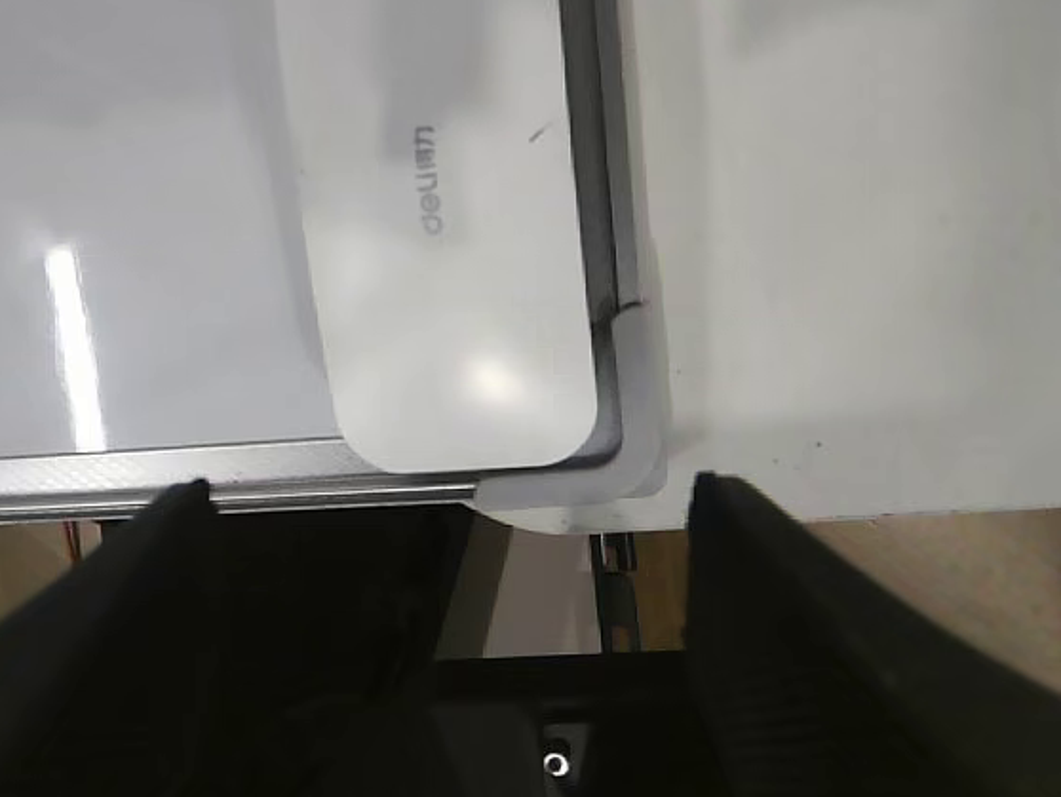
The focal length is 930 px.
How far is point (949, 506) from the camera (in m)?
0.232
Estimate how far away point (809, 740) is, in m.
0.086
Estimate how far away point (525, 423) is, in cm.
20.7
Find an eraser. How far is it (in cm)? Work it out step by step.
Location: (445, 206)
Opposite edges: (300, 204), (574, 179)
Span in the image = sqrt((574 - 300)**2 + (204 - 179)**2) = 275 px
Real span ~ 6.0 cm
Depth = focal length * real span / span in the image = 930 * 6.0 / 275 = 20.3 cm
